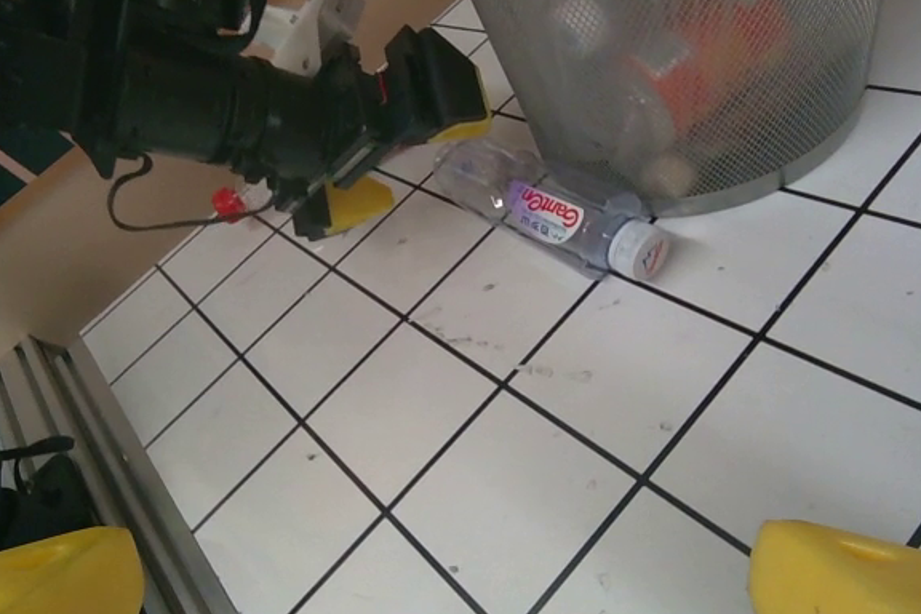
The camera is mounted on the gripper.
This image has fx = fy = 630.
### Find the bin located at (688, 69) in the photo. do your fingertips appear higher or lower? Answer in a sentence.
The fingertips are lower in the photo.

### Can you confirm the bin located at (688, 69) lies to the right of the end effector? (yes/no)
yes

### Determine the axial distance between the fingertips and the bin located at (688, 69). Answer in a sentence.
Depth-wise, along the approach, the bin located at (688, 69) lies in front of the fingers by 273 millimeters.

